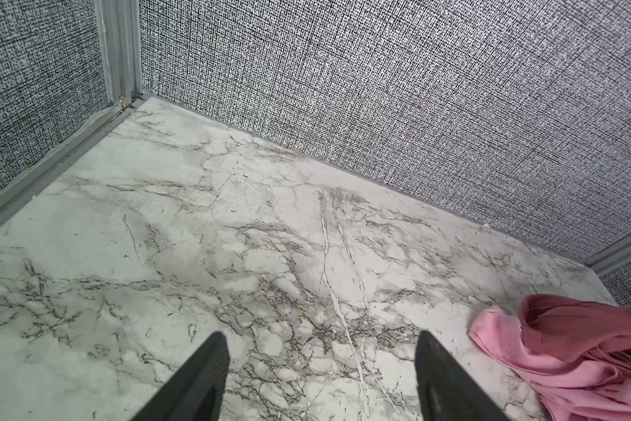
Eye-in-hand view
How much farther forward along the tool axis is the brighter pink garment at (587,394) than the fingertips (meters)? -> 0.121 m
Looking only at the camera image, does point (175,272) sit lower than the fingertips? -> no
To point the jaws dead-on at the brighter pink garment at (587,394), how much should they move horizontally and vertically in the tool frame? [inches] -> right by 12.7 in / down by 10.1 in
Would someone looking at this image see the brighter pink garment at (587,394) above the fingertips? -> no
